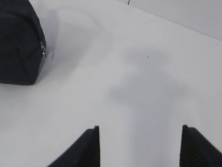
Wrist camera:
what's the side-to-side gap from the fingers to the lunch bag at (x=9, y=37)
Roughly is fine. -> left: 10 inches
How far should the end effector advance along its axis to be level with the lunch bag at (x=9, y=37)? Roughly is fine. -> around 15 inches
